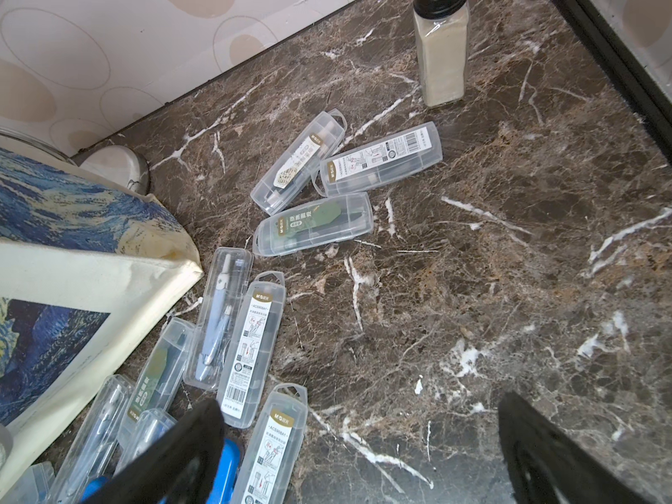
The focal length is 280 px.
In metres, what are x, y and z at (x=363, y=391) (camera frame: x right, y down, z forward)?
(0.026, 0.118, 0.256)

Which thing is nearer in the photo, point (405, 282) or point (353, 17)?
point (405, 282)

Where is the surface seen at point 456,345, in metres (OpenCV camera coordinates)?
(0.105, 0.075, 0.236)

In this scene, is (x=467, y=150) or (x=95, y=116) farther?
(x=95, y=116)

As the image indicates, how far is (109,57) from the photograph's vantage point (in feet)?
1.43

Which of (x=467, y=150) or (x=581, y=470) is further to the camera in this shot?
(x=467, y=150)

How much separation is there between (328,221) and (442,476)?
0.23 metres

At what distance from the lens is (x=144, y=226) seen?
0.32 meters

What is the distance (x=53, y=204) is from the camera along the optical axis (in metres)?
0.25

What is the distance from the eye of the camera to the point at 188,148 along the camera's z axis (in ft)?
1.39

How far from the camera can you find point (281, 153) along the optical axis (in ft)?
1.18

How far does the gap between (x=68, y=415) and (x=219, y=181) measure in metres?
0.30

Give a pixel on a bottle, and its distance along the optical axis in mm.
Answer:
(441, 56), 244 mm

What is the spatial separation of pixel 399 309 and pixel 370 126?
0.649 ft

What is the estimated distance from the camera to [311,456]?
0.26 metres

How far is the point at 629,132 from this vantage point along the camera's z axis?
22.6cm

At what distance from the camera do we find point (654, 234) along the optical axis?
203 millimetres

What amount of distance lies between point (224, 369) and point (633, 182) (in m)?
0.40
